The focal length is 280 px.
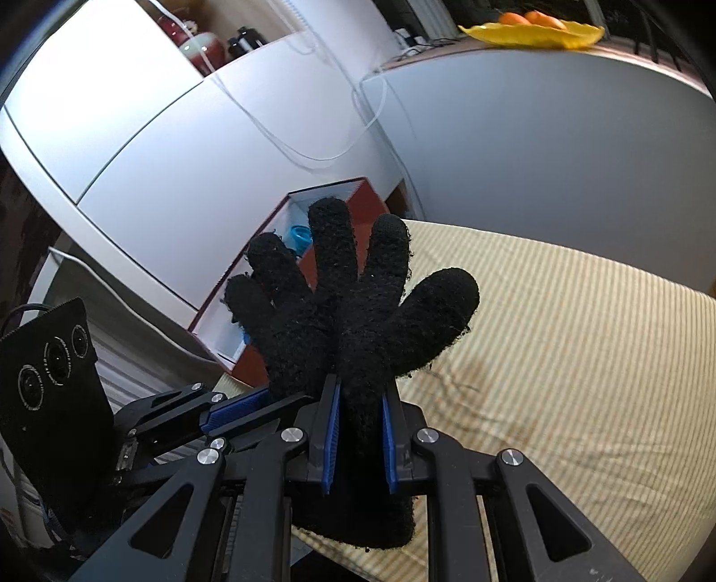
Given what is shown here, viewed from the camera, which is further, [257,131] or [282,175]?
[282,175]

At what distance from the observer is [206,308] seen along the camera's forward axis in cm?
39.0

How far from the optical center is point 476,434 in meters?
0.212

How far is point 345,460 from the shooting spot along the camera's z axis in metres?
0.111

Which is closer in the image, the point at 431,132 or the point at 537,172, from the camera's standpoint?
the point at 537,172

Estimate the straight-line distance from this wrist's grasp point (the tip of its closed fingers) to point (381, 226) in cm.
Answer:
9.1

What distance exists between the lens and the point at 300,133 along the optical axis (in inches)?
19.01

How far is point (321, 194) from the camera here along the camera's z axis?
42.5 centimetres

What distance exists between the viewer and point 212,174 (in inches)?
15.46

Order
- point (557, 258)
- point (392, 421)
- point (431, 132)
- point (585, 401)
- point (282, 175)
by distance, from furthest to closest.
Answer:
point (431, 132), point (282, 175), point (557, 258), point (585, 401), point (392, 421)

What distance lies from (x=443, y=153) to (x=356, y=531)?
723mm

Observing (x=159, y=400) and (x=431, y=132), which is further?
(x=431, y=132)

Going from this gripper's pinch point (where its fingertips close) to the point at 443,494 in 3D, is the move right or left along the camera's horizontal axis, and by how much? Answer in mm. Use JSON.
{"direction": "right", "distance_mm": 18}

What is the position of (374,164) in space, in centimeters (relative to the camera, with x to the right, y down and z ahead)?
(3.8, -37.8, 64.7)

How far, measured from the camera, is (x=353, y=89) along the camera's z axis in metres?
0.521

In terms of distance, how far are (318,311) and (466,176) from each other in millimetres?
638

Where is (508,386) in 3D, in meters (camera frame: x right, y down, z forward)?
(0.136, 0.070, 0.220)

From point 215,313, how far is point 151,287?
0.129m

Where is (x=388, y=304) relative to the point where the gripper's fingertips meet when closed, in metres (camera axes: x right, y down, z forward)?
(0.013, -0.040, 0.007)

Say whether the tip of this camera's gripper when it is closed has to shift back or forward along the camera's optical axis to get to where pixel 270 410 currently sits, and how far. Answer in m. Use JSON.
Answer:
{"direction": "back", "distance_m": 0.019}

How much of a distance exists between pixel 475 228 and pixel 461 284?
719 millimetres

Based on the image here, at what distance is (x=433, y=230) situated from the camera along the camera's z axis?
37.5cm

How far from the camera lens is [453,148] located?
555 millimetres

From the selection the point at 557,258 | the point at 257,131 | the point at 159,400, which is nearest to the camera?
the point at 159,400

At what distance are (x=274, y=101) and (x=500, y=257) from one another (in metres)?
0.503

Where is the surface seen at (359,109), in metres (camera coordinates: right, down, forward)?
(-0.001, -0.503, 0.556)
